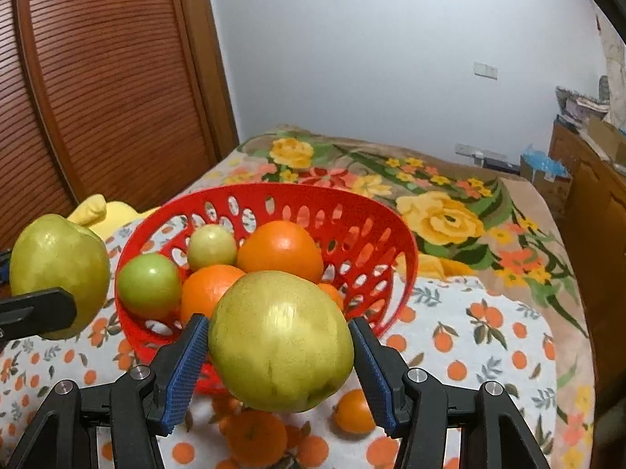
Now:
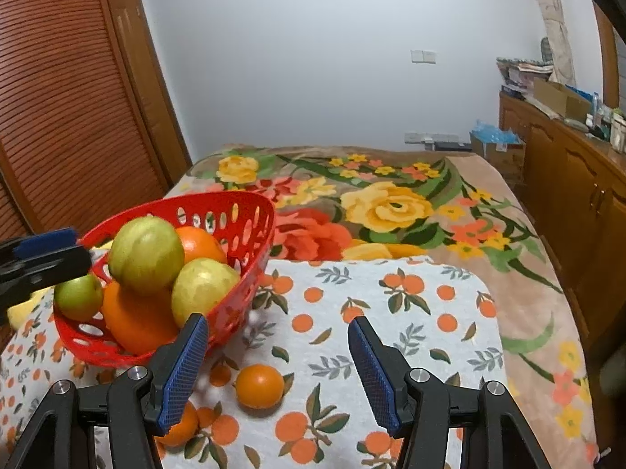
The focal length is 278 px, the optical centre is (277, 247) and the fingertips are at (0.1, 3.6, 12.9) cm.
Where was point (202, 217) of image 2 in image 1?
[293, 208]
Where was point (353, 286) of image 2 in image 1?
[443, 311]
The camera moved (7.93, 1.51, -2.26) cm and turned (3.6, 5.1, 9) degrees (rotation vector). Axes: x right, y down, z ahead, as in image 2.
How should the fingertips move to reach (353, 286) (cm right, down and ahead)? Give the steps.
In image 1: (443, 311)
Lens distortion: too large to triangulate
Estimated depth ≈ 27.5 cm
Right of the camera ≈ 7.8 cm
Down from the camera ≈ 4.0 cm
From the fingertips = (right, down, depth) - fingertips = (7.8, 4.0, 27.5) - (0.1, 3.6, 12.9) = (7.7, 0.4, 14.6) cm
Between the fingers? no
